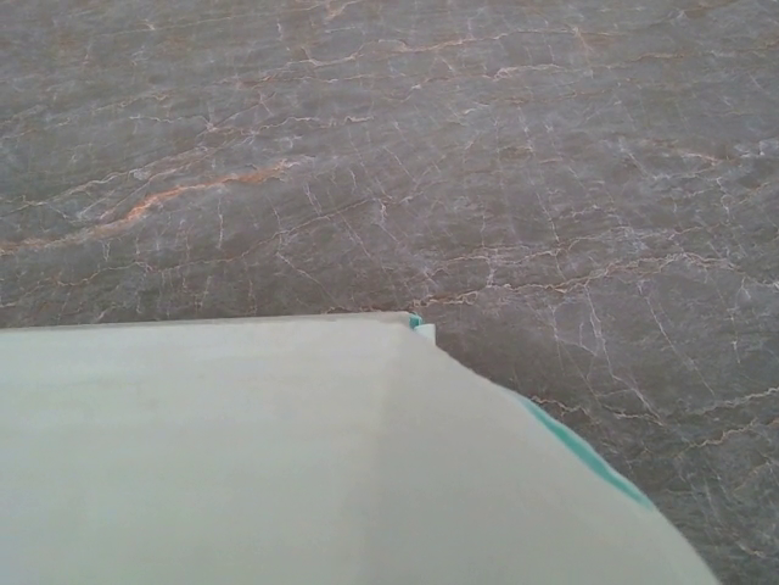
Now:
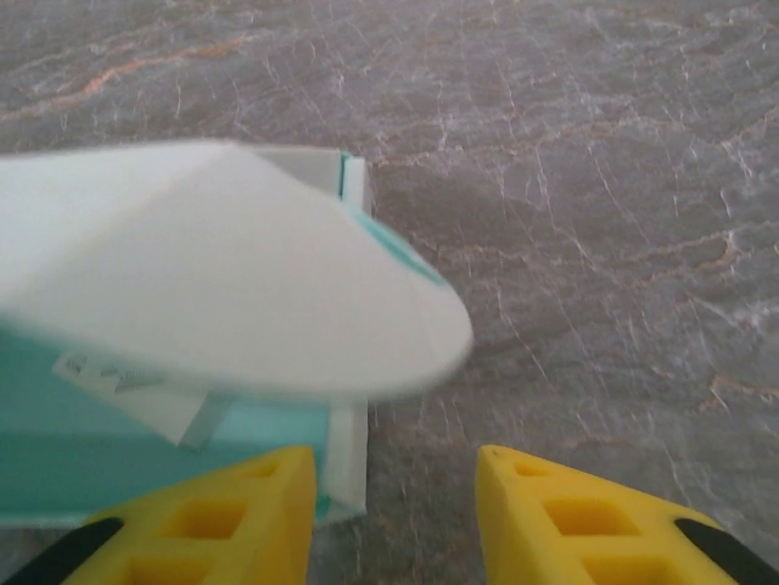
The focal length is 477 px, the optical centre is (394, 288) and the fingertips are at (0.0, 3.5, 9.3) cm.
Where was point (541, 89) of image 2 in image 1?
[583, 222]
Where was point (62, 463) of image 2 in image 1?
out of view
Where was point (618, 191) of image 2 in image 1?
[675, 335]
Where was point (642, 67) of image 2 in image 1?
[681, 200]
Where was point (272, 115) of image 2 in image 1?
[315, 246]
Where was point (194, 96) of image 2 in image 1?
[236, 225]
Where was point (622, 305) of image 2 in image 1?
[695, 467]
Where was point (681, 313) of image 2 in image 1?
[759, 478]
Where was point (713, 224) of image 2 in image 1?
[777, 374]
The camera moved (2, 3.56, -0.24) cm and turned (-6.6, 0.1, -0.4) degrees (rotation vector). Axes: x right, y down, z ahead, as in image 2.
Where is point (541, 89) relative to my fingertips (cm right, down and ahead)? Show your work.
Same point in image 1: (583, 222)
Lens distortion: small
Corrected for the turn = (583, 222) rotated by (6.6, -0.1, 0.4) degrees = (587, 166)
Disparity in y = 166 - 89 = 77 px
Pixels from centre = 166 - 288 = -122 px
Depth = (focal length * move down - pixels from centre * move ahead) / disparity = (477 * 3.56 - (-122) * (-0.24)) / 77 = (1698.12 - 29.28) / 77 = 1668.84 / 77 = 21.7 cm
Right of the camera = (x - centre x) * depth / focal length = (541 - 394) * 21.7 / 477 = 6.7 cm
Down from the camera = (y - centre y) * depth / focal length = (89 - 288) * 21.7 / 477 = -9.1 cm
From the fingertips = (right, down, depth) - fingertips = (6.7, -9.1, 21.7) - (0.0, 3.5, 9.3) = (6.7, -12.6, 12.4) cm
Between the fingers? no
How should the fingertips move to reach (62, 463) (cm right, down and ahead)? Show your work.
Same point in image 1: out of view, so can't triangulate
Estimated depth ≈ 15.2 cm
Right of the camera = (x - centre x) * depth / focal length = (62 - 394) * 15.2 / 477 = -10.6 cm
Down from the camera = (y - centre y) * depth / focal length = (463 - 288) * 15.2 / 477 = 5.6 cm
From the fingertips = (right, down, depth) - fingertips = (-10.6, 5.6, 15.2) - (0.0, 3.5, 9.3) = (-10.6, 2.1, 5.9) cm
Between the fingers? no
